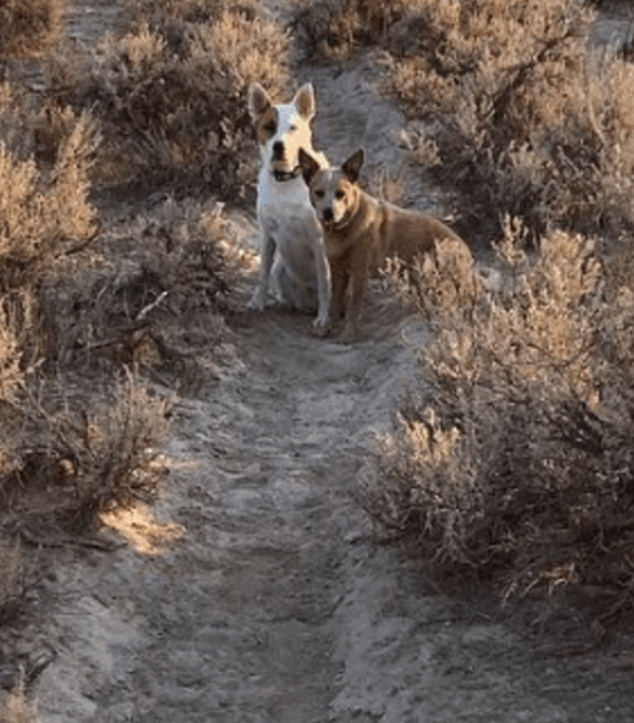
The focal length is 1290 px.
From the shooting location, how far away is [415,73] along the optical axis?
38.9 feet

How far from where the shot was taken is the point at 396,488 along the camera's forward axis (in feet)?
17.8

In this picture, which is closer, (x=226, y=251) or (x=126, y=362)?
(x=126, y=362)

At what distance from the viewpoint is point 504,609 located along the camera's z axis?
5044 mm

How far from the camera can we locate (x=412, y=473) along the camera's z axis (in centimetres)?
534

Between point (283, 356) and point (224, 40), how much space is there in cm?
400

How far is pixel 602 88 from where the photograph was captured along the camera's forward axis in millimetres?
10005

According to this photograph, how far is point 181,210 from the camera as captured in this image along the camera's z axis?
8.53 metres

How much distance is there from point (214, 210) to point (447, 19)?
5534 mm

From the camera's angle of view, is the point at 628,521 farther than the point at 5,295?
No

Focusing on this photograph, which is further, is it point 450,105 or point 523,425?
point 450,105

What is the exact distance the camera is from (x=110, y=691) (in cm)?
475

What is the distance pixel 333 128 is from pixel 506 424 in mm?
7551

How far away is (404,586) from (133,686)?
1.18 meters

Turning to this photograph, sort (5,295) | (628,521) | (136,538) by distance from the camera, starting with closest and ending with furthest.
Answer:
(628,521) < (136,538) < (5,295)

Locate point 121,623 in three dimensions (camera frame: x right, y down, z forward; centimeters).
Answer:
(-77, 102, 509)

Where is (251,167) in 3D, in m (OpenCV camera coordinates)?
(-0.53, -1.56, 10.23)

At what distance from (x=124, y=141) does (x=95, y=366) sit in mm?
4143

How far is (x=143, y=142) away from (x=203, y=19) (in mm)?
3213

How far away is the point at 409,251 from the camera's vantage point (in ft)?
27.6

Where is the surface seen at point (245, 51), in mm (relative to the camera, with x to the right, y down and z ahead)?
(-630, -2718, 11114)

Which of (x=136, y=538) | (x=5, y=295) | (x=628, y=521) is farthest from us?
(x=5, y=295)

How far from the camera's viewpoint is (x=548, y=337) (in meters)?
5.60
